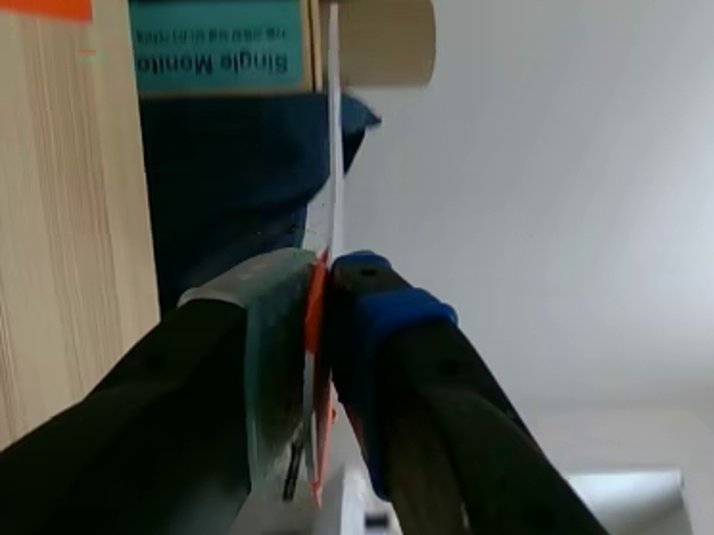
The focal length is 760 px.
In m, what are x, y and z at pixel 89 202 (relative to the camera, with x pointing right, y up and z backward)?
(-0.148, 0.036, -0.423)

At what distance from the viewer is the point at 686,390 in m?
2.268

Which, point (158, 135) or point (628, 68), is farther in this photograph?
point (628, 68)

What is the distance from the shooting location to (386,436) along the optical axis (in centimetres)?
10.0

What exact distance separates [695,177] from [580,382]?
3.254 ft

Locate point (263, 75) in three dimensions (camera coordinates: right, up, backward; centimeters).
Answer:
(-6.9, 14.4, -56.7)

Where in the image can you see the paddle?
[333, 131]

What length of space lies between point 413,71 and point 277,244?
0.190 metres

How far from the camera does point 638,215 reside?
1515 millimetres

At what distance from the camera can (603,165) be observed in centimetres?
138.7

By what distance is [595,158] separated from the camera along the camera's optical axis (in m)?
1.366

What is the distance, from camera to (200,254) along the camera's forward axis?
2.027 ft

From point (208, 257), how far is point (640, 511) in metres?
2.395

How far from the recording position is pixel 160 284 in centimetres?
62.8

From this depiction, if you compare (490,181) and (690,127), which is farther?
(490,181)

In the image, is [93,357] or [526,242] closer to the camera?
[93,357]

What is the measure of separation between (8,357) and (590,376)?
207.9 cm

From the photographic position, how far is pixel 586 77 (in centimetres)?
120.1
